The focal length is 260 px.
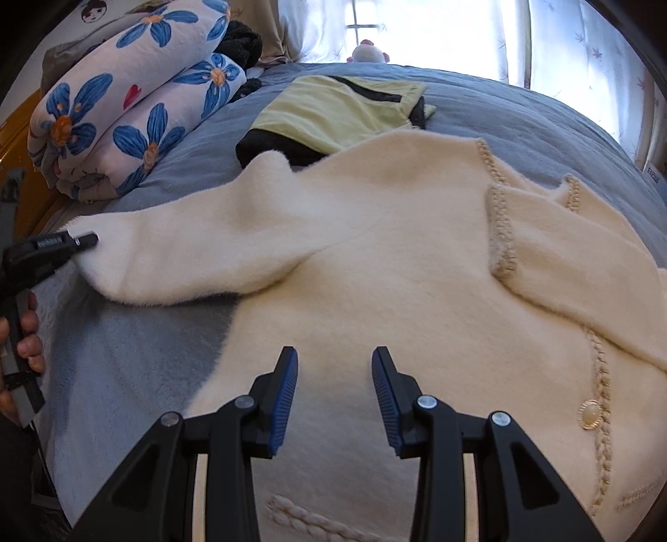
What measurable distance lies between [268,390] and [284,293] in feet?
0.324

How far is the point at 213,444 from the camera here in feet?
0.184

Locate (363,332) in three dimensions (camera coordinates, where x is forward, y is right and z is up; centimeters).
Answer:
(15.5, 1.8, -2.8)

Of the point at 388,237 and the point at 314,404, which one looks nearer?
the point at 314,404

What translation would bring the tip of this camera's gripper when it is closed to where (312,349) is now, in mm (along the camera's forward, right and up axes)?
(25, -14, -2)

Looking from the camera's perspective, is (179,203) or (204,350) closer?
(204,350)

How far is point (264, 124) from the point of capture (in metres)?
0.307

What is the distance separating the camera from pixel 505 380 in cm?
12.5

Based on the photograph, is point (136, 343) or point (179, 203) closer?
point (136, 343)

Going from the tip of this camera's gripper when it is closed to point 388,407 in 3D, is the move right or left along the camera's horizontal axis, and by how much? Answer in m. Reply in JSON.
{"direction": "right", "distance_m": 0.018}

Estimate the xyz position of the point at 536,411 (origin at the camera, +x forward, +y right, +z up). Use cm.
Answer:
(10.8, 12.7, -7.8)

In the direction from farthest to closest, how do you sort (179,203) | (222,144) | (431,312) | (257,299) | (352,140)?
1. (222,144)
2. (352,140)
3. (179,203)
4. (257,299)
5. (431,312)

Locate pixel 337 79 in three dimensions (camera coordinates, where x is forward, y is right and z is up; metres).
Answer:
(0.399, 0.007, 0.430)

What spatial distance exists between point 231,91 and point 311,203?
2.235ft

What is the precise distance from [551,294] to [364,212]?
0.178 metres

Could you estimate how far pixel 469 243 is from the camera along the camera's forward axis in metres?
0.190

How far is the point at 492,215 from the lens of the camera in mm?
204

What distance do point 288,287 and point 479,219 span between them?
0.181 metres

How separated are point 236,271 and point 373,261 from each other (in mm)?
100

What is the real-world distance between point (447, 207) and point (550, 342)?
0.494 feet

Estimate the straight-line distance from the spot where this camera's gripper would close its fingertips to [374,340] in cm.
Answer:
3.3

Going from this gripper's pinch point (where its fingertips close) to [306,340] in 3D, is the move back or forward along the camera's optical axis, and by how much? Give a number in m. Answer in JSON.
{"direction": "forward", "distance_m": 0.029}

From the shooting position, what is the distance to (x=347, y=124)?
1.073 ft

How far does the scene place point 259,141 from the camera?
29.5cm

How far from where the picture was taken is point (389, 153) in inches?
10.05

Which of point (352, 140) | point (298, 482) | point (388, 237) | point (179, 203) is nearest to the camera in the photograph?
point (298, 482)

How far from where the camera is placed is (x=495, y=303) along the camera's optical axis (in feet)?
0.510
